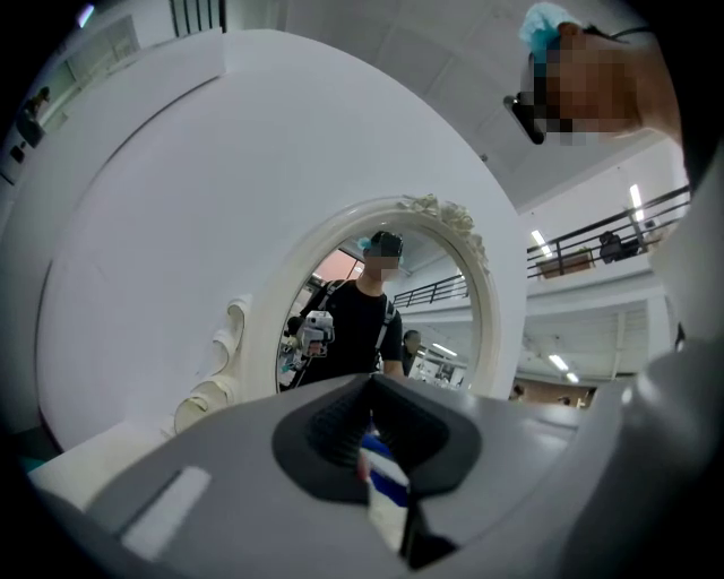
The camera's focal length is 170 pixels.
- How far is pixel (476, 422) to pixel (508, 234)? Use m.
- 0.813 meters
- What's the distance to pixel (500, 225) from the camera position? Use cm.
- 55.7 centimeters
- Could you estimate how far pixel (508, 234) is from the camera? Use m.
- 0.572 meters
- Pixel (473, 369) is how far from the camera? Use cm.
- 37.9 centimeters
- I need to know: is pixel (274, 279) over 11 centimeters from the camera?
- yep
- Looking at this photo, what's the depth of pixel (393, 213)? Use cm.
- 33.4 centimeters
